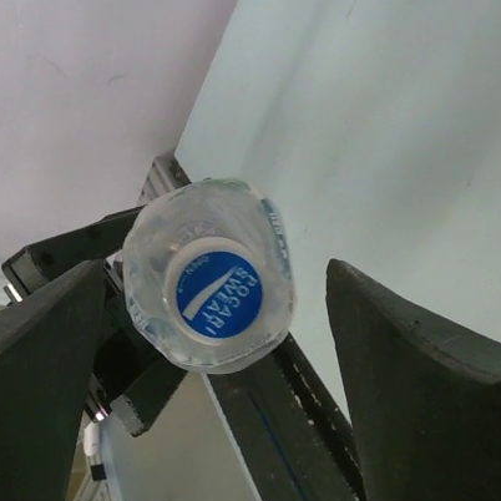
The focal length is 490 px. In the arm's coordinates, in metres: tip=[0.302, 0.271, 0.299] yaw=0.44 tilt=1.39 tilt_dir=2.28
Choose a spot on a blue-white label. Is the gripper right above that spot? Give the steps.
Blue-white label: at (219, 289)
Going straight down, the gripper lands at: (221, 268)
Offset right in the image: about -0.003 m
Offset up in the image: about -0.006 m
Image right, in the arm's axes = (cos(yaw), sin(yaw)) = (cos(0.44), sin(0.44)) = (0.905, 0.426)
Image up, in the arm's axes = (-sin(yaw), cos(yaw)) = (-0.426, 0.905)
Move = offset right * image right + offset up * image up = -0.003 * (0.905, 0.426) + (-0.006) * (-0.426, 0.905) = (0.000, -0.007) m
New position = tip + move = (0.302, 0.271) + (0.000, -0.007) = (0.302, 0.264) m
Length of the move = sqrt(0.000^2 + (-0.007)^2) = 0.007 m
Lined up (within 0.02 m)? 0.007 < 0.02, so yes
